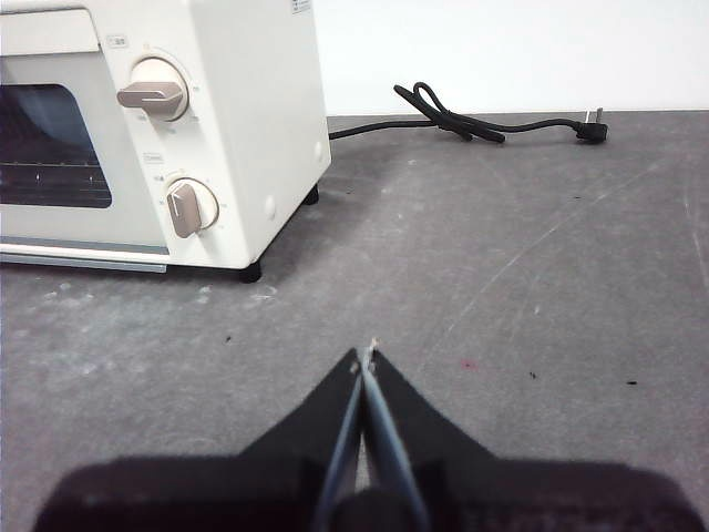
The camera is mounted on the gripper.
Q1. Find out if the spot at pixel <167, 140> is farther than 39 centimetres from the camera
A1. No.

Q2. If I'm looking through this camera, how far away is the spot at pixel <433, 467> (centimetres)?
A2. Around 6.5 centimetres.

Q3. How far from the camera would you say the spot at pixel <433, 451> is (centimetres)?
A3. 8.0 centimetres from the camera.

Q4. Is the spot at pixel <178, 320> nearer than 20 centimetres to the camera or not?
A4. No.

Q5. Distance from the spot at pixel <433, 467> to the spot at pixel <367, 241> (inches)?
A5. Best guess: 14.6 inches.

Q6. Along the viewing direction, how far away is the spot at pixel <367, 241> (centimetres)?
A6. It's 43.4 centimetres away.

